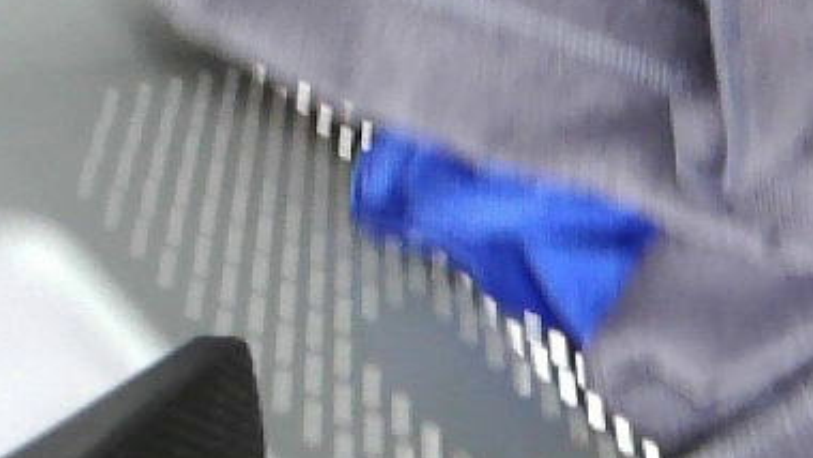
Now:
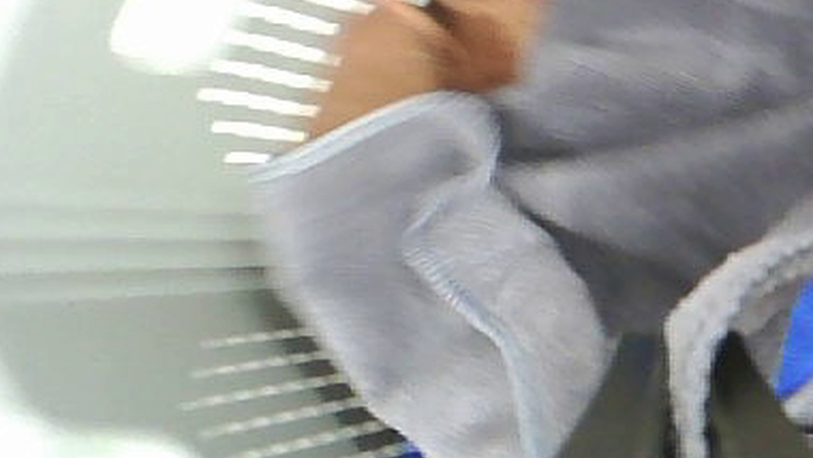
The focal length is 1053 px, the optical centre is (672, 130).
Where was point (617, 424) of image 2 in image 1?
on the gripper
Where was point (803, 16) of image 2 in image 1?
out of view
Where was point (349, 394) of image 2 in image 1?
[283, 142]
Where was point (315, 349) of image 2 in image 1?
[236, 97]
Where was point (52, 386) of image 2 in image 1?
out of view
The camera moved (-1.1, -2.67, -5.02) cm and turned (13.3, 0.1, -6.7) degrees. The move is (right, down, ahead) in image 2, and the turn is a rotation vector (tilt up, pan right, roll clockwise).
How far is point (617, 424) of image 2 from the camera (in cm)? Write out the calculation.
In image 1: it moves with the camera, so can't triangulate
Estimated depth ≈ 9.4 cm
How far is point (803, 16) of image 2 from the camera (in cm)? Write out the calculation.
In image 1: out of view, so can't triangulate
Estimated depth ≈ 30.2 cm
